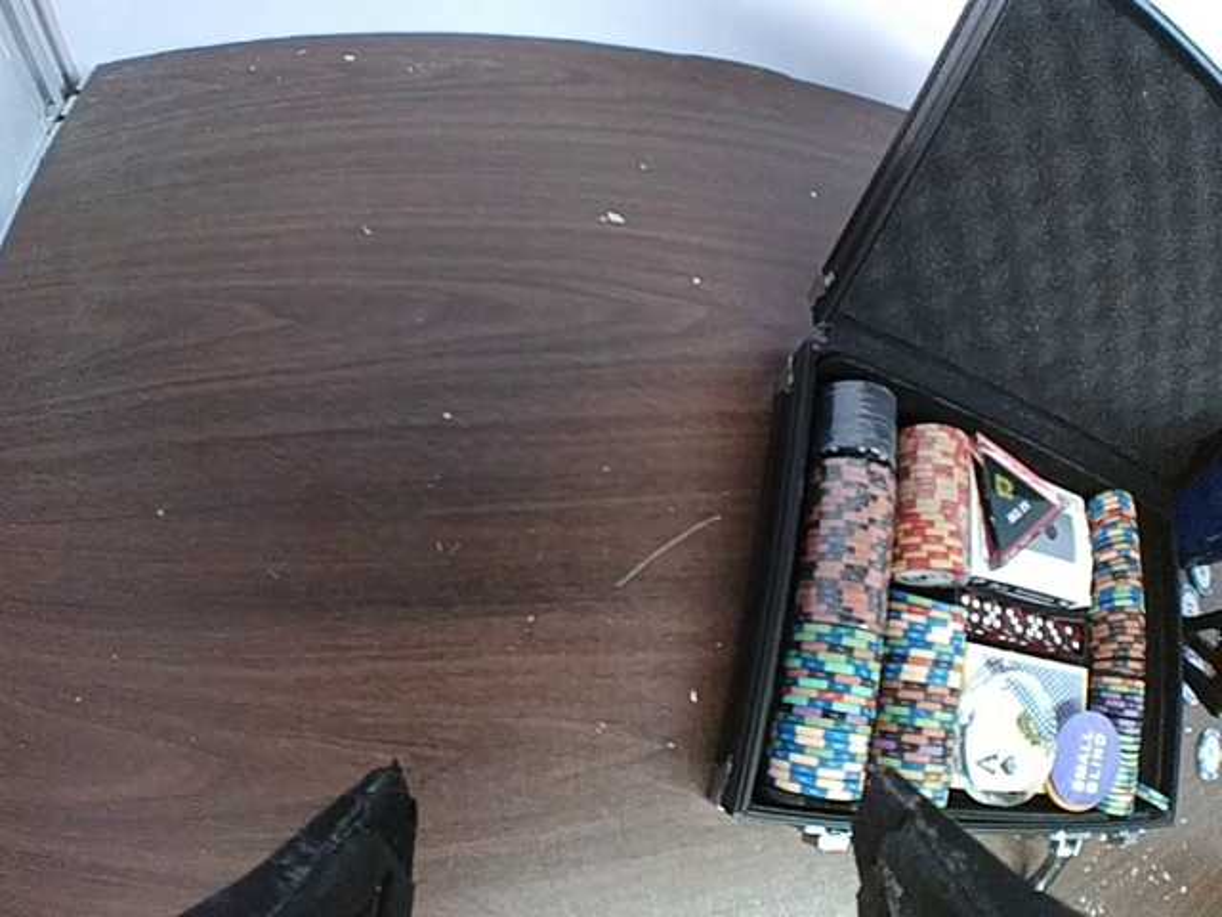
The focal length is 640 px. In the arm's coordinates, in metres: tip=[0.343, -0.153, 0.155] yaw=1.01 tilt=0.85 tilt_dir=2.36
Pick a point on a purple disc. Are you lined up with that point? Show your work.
Purple disc: pixel (1089, 744)
Where the gripper would land if it went straight down: (540, 763)
Offset right in the image: about 0.251 m
Offset up in the image: about -0.014 m (measured parallel to the ground, though from here the point appears above the landing spot)
Image right, in the arm's axes = (cos(yaw), sin(yaw)) = (cos(1.01), sin(1.01)) = (0.532, 0.847)
Image up, in the arm's axes = (-sin(yaw), cos(yaw)) = (-0.847, 0.532)
Move = offset right * image right + offset up * image up = 0.251 * (0.532, 0.847) + (-0.014) * (-0.847, 0.532) = (0.145, 0.205) m
Target = tip + move = (0.343, -0.153) + (0.145, 0.205) = (0.488, 0.052) m
Length of the move = sqrt(0.145^2 + 0.205^2) = 0.251 m
Lined up (within 0.02 m)? 0.251 >= 0.02, so no
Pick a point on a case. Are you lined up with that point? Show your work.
Case: pixel (1020, 276)
Where the gripper would land if it went straight down: (540, 763)
Offset right in the image: about 0.197 m
Offset up in the image: about 0.197 m
Image right, in the arm's axes = (cos(yaw), sin(yaw)) = (cos(1.01), sin(1.01)) = (0.532, 0.847)
Image up, in the arm's axes = (-sin(yaw), cos(yaw)) = (-0.847, 0.532)
Move = offset right * image right + offset up * image up = 0.197 * (0.532, 0.847) + 0.197 * (-0.847, 0.532) = (-0.062, 0.272) m
Target = tip + move = (0.343, -0.153) + (-0.062, 0.272) = (0.281, 0.119) m
Length of the move = sqrt((-0.062)^2 + 0.272^2) = 0.279 m
Lined up (within 0.02 m)? 0.279 >= 0.02, so no
